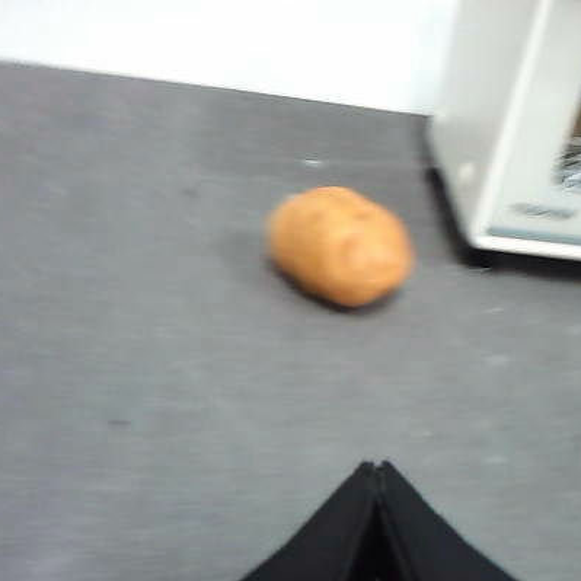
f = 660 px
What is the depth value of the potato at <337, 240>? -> 35.6 cm
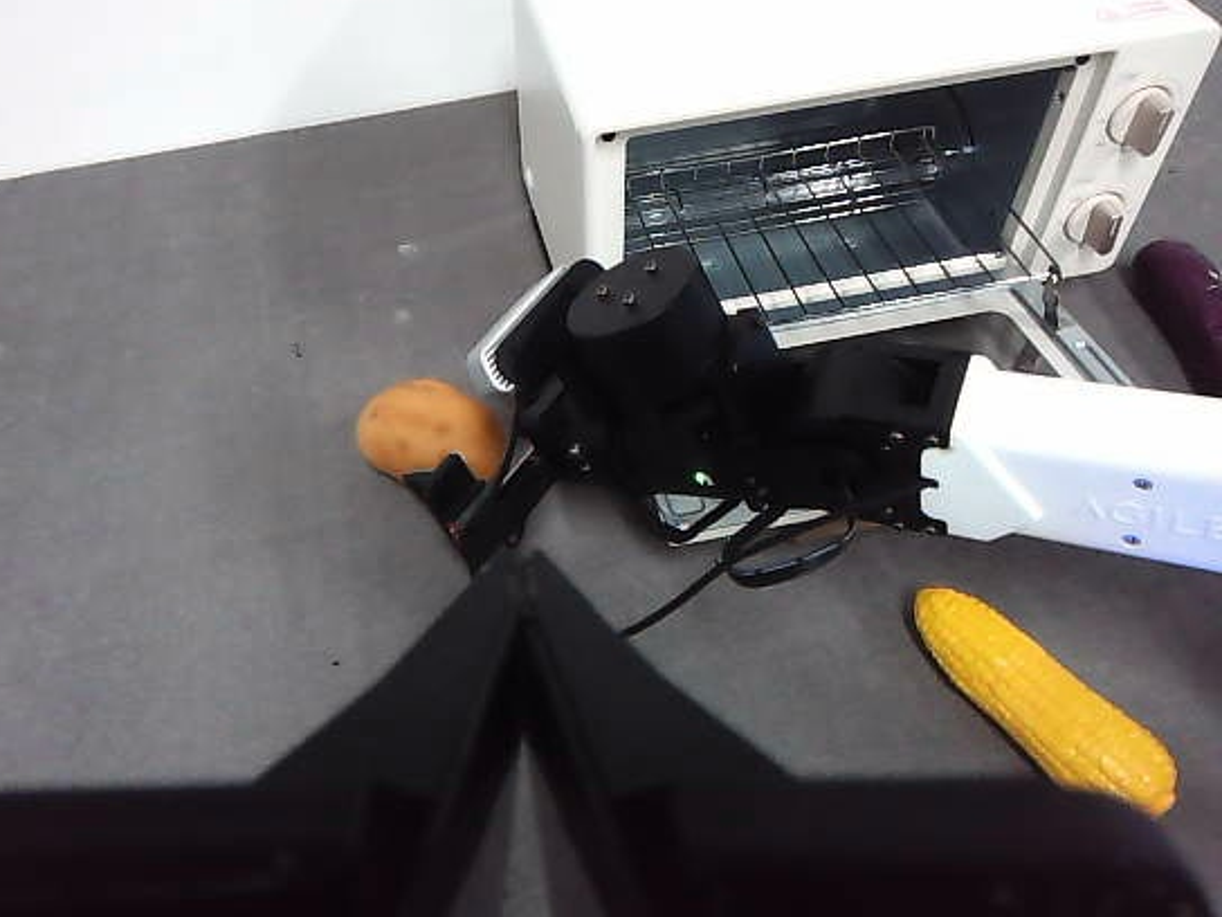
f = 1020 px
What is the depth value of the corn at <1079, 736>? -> 45.9 cm
